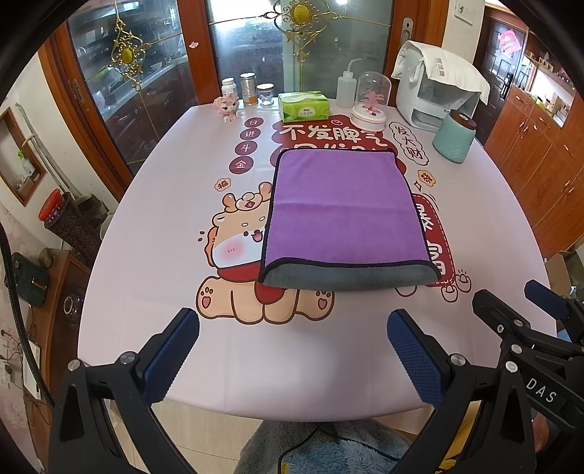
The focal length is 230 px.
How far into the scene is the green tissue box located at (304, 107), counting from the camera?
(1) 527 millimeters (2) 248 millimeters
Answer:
1
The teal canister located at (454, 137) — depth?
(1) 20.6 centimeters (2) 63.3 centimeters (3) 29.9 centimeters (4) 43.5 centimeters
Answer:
4
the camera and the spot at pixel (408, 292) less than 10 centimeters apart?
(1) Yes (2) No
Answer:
2
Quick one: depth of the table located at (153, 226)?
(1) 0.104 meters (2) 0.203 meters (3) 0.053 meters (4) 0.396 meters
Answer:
4
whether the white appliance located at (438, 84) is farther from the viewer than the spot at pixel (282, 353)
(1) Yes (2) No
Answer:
1
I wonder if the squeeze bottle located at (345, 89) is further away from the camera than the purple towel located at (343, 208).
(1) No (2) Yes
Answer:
2
